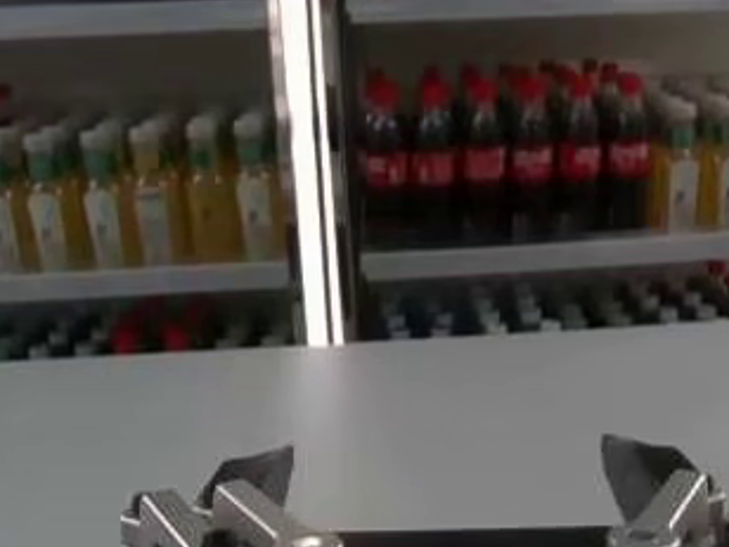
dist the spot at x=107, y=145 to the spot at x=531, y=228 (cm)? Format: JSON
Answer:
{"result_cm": 61.3}
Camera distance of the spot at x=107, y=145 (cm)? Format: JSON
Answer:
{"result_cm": 113.6}
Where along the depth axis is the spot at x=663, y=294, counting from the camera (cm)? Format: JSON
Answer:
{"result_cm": 130.5}
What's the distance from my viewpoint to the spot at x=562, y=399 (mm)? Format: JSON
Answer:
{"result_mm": 506}
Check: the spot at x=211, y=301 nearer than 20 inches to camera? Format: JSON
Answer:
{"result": false}
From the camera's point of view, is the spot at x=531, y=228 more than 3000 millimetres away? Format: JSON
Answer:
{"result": false}
